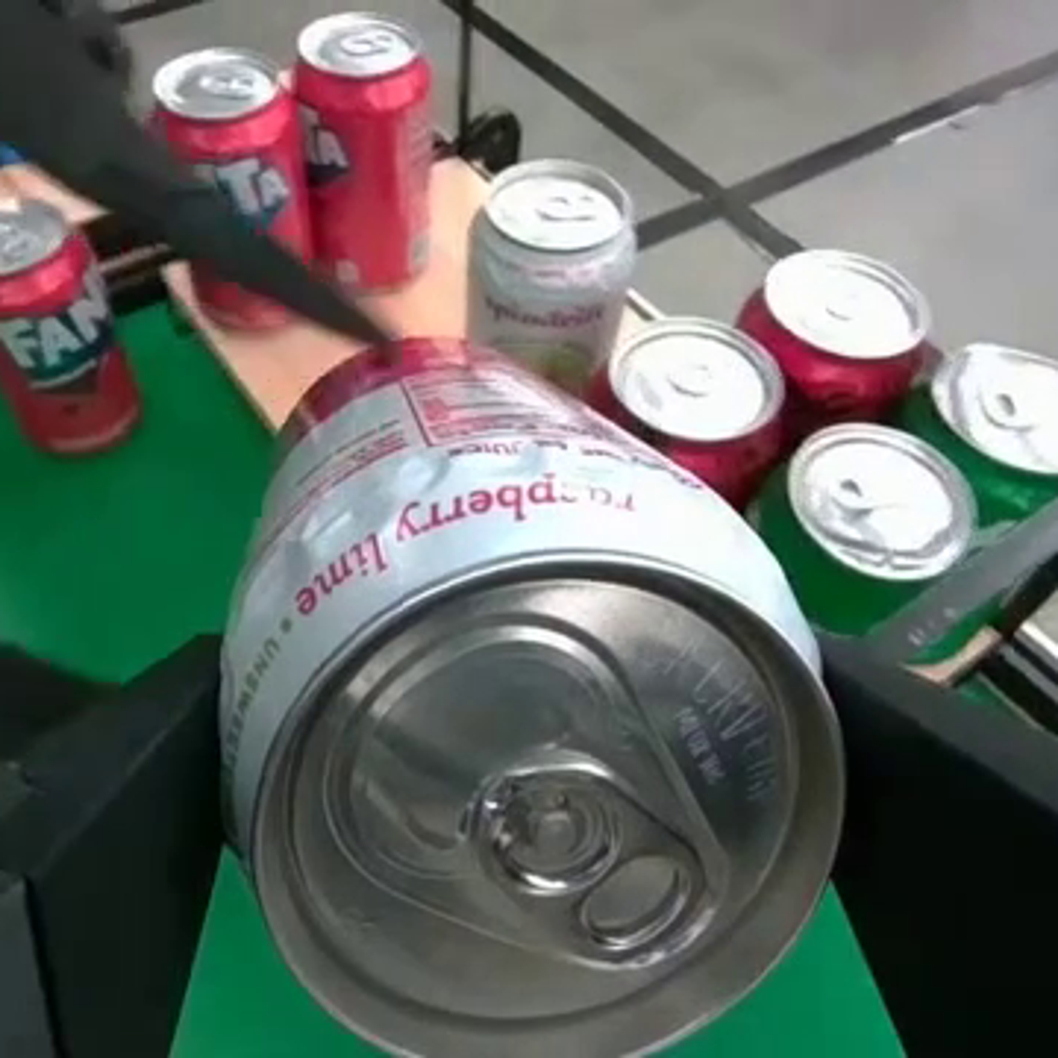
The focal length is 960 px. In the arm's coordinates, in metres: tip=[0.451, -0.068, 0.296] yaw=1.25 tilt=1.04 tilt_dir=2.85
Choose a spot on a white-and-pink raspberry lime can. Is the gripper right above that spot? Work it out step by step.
White-and-pink raspberry lime can: at (509, 692)
Where the gripper would land: (533, 681)
Gap right in the picture ≈ -0.003 m
Gap up in the picture ≈ -0.015 m
Picture right, in the arm's axes = (cos(yaw), sin(yaw)) = (cos(1.25), sin(1.25)) = (0.315, 0.949)
Picture up, in the arm's axes = (-sin(yaw), cos(yaw)) = (-0.949, 0.315)
Move = gap right × picture right + gap up × picture up = -0.003 × (0.315, 0.949) + (-0.015) × (-0.949, 0.315) = (0.013, -0.008) m
Target = tip + move = (0.451, -0.068) + (0.013, -0.008) = (0.464, -0.076) m
Length of the move = √(0.013² + (-0.008)²) = 0.015 m
Lined up (within 0.02 m)? 0.015 < 0.02, so yes
